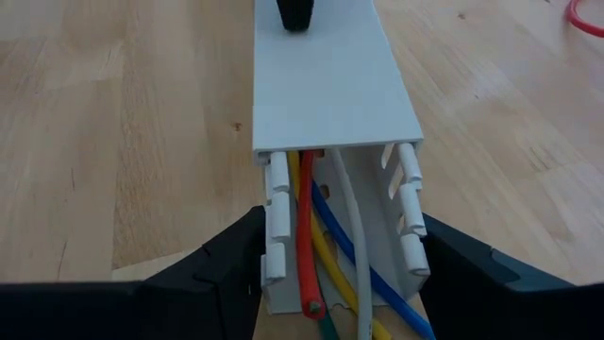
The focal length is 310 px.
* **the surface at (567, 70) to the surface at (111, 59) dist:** 26.4 centimetres
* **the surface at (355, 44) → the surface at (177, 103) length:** 9.7 centimetres
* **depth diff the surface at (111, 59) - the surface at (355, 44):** 7.0 centimetres
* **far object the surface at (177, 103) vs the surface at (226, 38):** the surface at (226, 38)
